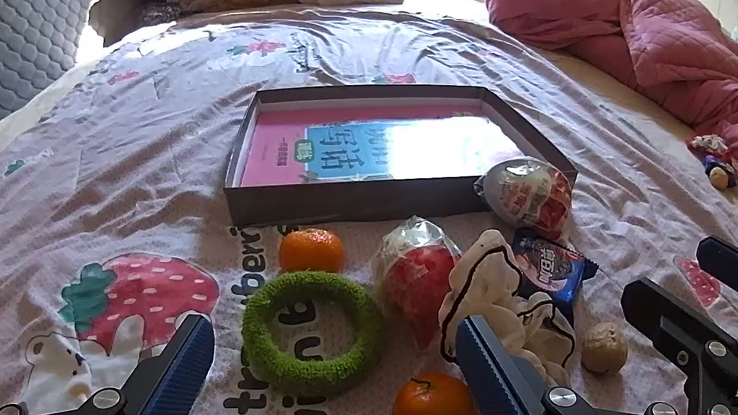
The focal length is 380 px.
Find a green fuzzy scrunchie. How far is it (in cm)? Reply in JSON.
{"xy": [308, 378], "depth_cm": 17.6}
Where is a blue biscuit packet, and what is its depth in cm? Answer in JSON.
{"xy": [555, 270], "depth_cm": 21.6}
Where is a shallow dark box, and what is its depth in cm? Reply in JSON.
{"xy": [345, 200], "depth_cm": 28.4}
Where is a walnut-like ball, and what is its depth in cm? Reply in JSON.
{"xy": [603, 348], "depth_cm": 17.3}
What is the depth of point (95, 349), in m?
0.194
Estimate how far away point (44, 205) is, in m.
0.299
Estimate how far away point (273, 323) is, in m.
0.217
